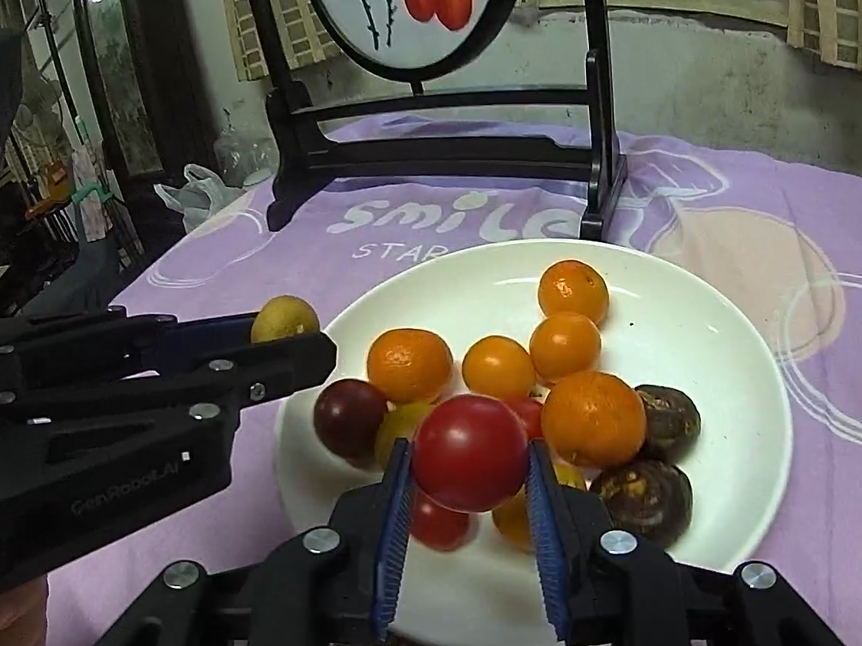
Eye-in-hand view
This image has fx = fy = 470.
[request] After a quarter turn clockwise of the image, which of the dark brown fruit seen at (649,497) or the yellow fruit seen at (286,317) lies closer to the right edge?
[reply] the yellow fruit
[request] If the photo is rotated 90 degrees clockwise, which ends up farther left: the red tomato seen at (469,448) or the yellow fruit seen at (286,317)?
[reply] the red tomato
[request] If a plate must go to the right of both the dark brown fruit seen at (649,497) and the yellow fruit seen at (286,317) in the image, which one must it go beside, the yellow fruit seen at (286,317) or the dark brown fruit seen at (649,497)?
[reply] the dark brown fruit
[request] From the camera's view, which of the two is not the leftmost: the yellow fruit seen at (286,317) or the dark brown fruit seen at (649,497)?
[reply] the dark brown fruit
